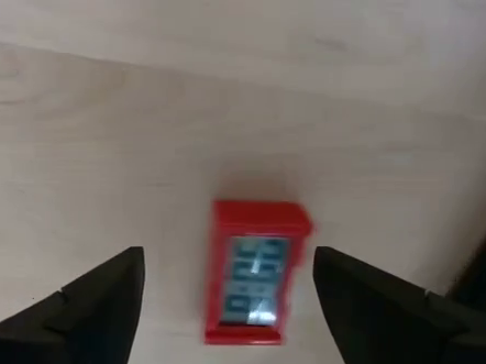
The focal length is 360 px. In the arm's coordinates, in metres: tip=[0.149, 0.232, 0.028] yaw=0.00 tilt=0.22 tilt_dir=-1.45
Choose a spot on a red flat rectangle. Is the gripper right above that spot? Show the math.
Red flat rectangle: pixel (257, 271)
Where the gripper would land: (222, 224)
Gap right in the image: about 0.014 m
Gap up in the image: about -0.021 m
Image right, in the arm's axes = (cos(yaw), sin(yaw)) = (cos(0.00), sin(0.00)) = (1.000, 0.000)
Image up, in the arm's axes = (-sin(yaw), cos(yaw)) = (0.000, 1.000)
Move = gap right * image right + gap up * image up = 0.014 * (1.000, 0.000) + (-0.021) * (0.000, 1.000) = (0.014, -0.021) m
New position = tip + move = (0.149, 0.232) + (0.014, -0.021) = (0.163, 0.211) m
Distance to move = sqrt(0.014^2 + (-0.021)^2) = 0.025 m
Lined up (within 0.02 m)? 0.025 >= 0.02, so no
